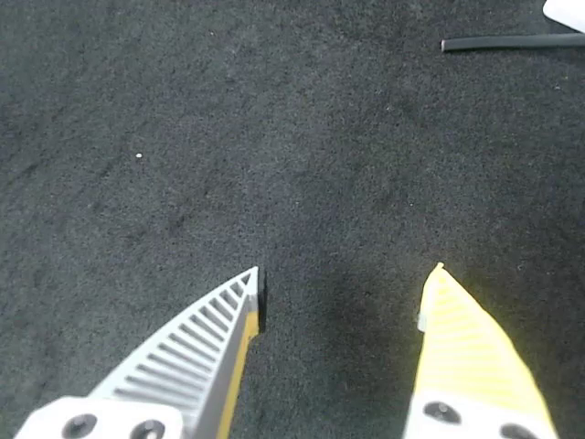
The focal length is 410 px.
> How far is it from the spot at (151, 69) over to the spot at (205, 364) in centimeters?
approx. 13.8 cm
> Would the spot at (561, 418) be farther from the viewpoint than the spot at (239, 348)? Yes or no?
yes
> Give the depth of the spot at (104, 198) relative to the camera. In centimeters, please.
approx. 17.3 cm
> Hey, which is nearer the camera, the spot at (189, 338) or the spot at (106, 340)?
the spot at (189, 338)
